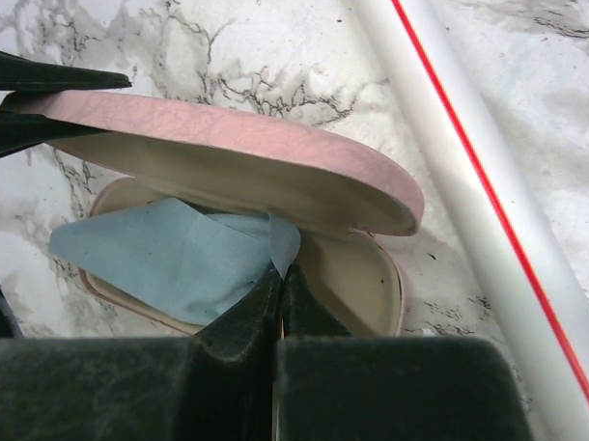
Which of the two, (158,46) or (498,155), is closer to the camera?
(498,155)

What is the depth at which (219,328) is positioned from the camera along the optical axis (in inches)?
3.35

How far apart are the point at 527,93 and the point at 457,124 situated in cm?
4.3

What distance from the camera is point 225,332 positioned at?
83 mm

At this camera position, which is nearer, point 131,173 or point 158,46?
point 131,173

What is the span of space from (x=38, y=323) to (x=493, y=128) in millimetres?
264

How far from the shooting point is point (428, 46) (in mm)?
128

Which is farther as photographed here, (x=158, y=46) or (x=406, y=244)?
(x=158, y=46)

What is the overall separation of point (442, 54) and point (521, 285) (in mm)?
80

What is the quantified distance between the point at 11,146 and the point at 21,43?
0.24 m

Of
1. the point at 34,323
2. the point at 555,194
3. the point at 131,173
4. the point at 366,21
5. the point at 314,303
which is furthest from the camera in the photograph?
the point at 34,323

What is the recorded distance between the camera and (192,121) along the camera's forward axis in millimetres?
99

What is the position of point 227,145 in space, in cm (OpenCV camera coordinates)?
(-1.6, -1.8, 9.3)

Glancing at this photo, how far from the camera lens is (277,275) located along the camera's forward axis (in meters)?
0.13

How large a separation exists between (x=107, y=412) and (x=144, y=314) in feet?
0.58

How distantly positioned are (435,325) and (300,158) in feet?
0.29

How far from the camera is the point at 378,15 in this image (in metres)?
0.14

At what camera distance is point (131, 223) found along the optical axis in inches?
6.69

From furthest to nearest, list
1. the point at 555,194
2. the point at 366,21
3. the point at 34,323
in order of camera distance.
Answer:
the point at 34,323
the point at 366,21
the point at 555,194

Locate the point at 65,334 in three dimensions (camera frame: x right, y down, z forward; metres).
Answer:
(-0.133, 0.066, 0.219)

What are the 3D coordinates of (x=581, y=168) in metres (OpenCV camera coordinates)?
(0.099, -0.018, 0.127)

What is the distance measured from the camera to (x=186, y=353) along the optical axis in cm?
3.7

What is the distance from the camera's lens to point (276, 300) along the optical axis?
0.347ft
